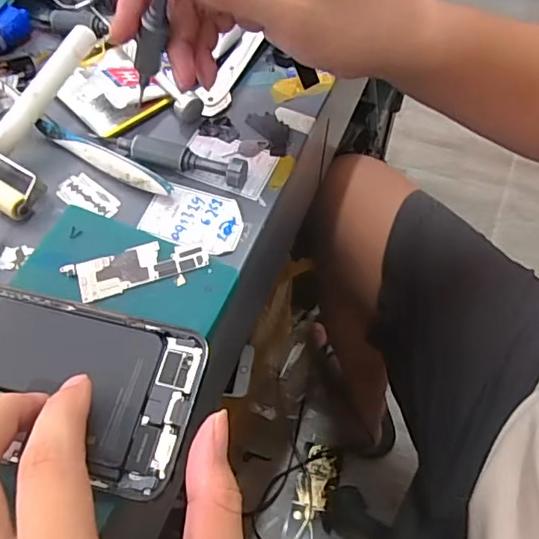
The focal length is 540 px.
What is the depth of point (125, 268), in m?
0.279
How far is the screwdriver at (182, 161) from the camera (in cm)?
33.0
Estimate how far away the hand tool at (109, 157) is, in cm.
33.3
